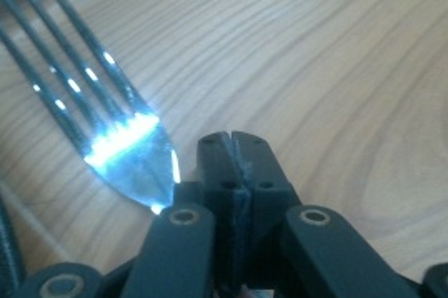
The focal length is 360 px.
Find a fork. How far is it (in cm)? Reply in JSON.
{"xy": [125, 147], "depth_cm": 10.3}
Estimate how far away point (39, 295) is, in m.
0.060
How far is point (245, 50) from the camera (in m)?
0.110
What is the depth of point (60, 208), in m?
0.102
